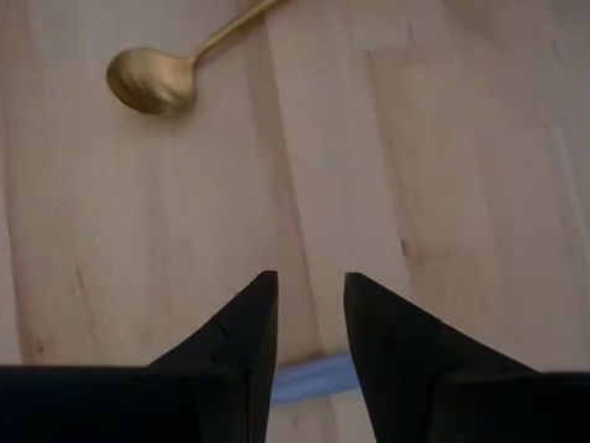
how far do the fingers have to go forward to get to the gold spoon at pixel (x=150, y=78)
The gold spoon at pixel (x=150, y=78) is 99 millimeters ahead.
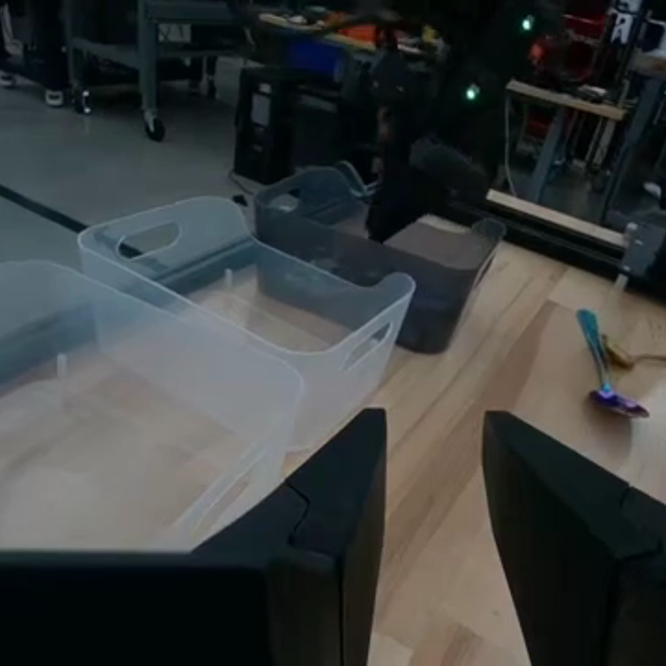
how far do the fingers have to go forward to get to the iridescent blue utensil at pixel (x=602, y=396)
The iridescent blue utensil at pixel (x=602, y=396) is 322 millimeters ahead.
